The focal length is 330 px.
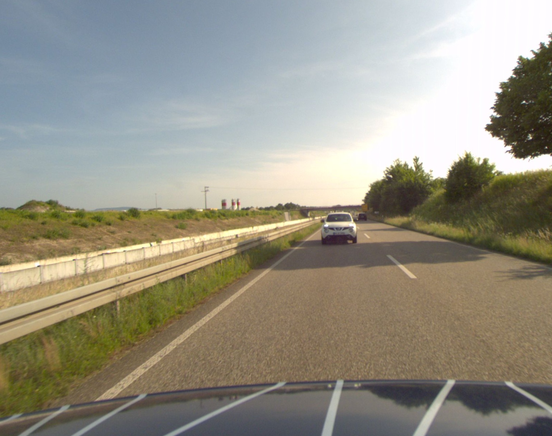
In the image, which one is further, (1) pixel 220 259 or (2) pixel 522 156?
(2) pixel 522 156

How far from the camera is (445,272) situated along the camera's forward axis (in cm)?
806

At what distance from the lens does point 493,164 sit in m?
27.1

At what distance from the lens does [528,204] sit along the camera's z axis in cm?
1610

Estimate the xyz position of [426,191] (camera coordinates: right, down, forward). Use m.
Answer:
(22.61, -3.94, 45.43)

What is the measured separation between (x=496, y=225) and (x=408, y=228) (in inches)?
393

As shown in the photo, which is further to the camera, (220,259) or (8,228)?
(8,228)

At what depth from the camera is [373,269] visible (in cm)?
914

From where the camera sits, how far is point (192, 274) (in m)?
7.15

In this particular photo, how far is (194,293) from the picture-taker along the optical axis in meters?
7.06

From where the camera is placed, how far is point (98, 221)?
2818 inches

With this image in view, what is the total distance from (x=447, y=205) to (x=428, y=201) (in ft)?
39.1

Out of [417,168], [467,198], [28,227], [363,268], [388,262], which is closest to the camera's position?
[363,268]

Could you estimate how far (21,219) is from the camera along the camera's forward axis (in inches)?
2297

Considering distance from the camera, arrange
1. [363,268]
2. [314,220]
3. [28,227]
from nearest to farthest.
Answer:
[363,268] < [314,220] < [28,227]

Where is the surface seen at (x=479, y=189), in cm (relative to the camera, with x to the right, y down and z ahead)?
(1895, -258, 2723)

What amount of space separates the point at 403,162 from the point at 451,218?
32885 millimetres

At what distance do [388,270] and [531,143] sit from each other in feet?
45.6

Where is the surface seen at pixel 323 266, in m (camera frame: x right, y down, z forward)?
(1.57, 1.52, 10.16)

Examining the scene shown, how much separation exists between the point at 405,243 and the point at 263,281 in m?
10.1

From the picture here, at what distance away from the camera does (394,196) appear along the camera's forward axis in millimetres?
57671

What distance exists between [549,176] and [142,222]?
7967 cm
